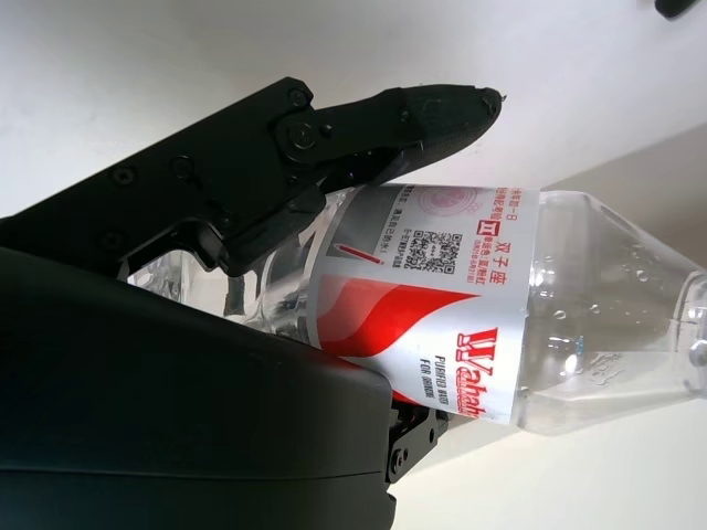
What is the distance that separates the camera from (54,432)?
0.135ft

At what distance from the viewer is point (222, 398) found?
0.056m

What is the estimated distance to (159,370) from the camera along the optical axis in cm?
5.0

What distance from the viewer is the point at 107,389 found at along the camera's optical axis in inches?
1.80

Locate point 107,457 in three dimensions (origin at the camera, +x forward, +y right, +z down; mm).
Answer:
(45, -32, 27)

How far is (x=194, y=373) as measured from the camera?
0.175 ft

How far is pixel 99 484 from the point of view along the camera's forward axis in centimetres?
4.4

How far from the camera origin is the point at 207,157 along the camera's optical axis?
0.229ft

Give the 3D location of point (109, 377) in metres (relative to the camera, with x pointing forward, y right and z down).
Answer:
(0.046, -0.032, 0.016)

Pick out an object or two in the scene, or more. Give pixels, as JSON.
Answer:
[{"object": "red-and-white label", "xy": [441, 309]}]

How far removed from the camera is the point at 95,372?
4.5cm

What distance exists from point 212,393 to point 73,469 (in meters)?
0.019
